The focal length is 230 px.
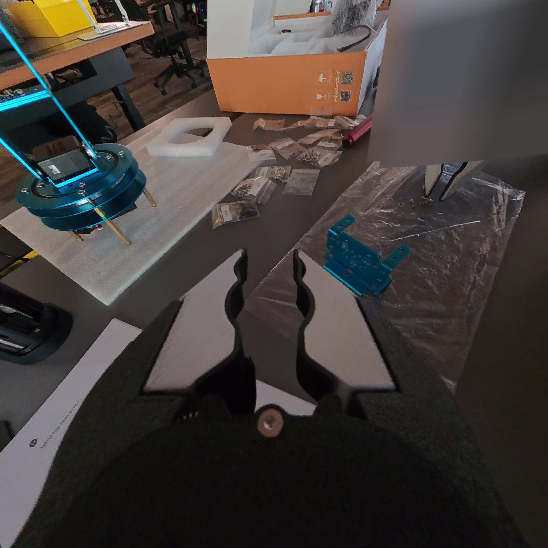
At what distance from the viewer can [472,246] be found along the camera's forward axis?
0.761ft

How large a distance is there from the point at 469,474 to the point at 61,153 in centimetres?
34.0

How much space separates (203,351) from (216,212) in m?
0.257

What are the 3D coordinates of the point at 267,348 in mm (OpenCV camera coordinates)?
(-6, 64, 198)

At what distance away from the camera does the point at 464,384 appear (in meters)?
0.167

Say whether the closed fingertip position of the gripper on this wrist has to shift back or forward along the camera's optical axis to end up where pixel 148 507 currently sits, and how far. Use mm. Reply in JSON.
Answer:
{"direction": "back", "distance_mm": 113}

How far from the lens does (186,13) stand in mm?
3460

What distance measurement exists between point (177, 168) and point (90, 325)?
266 millimetres

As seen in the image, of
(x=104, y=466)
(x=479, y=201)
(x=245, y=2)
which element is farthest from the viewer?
(x=245, y=2)

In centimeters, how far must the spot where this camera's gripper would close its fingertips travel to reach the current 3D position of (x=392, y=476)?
12.3

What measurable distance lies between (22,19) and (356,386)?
1775mm

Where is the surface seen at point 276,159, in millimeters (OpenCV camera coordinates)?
(4, -182, 365)

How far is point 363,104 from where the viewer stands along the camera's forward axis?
0.439m

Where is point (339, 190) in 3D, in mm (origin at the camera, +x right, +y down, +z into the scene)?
(87, -111, 304)

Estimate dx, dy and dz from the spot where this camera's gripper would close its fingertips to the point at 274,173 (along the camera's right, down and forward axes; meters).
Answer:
(0.001, -0.134, 0.186)

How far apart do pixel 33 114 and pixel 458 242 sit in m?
1.258

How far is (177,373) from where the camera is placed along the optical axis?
6.6 cm

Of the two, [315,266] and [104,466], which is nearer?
[104,466]

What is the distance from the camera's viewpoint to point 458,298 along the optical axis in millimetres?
203

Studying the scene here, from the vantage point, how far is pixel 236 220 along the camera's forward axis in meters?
0.289

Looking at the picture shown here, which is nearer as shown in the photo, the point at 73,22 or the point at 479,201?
the point at 479,201

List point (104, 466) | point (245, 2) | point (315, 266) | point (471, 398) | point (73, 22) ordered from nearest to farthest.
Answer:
point (104, 466), point (315, 266), point (471, 398), point (245, 2), point (73, 22)

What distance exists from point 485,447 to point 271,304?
17.6 centimetres

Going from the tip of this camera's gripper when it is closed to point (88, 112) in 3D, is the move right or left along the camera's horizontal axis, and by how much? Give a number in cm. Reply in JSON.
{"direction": "left", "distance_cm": 107.9}

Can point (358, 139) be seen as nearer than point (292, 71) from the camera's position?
Yes

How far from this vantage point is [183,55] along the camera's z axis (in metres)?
3.108

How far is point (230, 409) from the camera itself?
0.172 metres
